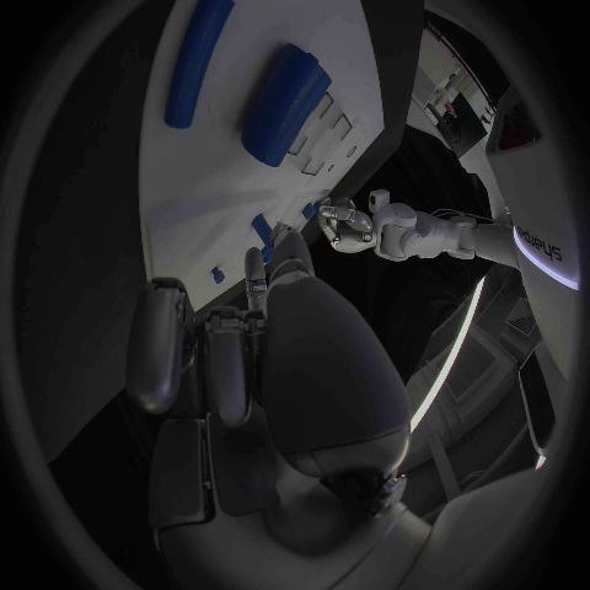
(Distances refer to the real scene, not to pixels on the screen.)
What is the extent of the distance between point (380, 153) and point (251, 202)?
18.83 inches

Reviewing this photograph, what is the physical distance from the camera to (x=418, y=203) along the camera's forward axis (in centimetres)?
98.5

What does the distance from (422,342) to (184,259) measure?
1587 mm

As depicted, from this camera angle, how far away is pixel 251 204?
0.508ft

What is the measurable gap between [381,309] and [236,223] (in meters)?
1.093

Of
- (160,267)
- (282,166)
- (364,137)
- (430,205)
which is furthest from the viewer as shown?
(430,205)

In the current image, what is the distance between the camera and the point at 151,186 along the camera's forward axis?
0.233ft

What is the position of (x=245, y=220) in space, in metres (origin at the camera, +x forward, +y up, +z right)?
(0.169, 0.062, -0.050)

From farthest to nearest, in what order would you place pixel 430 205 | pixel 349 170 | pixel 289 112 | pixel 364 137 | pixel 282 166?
pixel 430 205 → pixel 349 170 → pixel 364 137 → pixel 282 166 → pixel 289 112

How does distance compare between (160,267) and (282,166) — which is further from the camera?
(282,166)

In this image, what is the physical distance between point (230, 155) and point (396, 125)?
442mm

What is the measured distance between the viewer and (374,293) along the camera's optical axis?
3.272ft

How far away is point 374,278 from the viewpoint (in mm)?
986

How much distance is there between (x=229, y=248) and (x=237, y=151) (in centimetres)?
10.0

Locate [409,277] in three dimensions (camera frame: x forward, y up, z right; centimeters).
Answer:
(102.4, 8.6, 85.6)

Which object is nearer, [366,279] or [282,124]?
[282,124]

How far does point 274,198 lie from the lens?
0.184 meters

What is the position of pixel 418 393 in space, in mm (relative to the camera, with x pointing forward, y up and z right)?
(2120, -1376, 2140)

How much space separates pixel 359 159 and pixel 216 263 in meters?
0.361

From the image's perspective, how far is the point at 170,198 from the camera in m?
0.089

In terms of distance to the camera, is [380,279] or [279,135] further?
[380,279]

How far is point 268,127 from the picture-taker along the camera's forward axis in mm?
78

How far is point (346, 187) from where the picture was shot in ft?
1.464
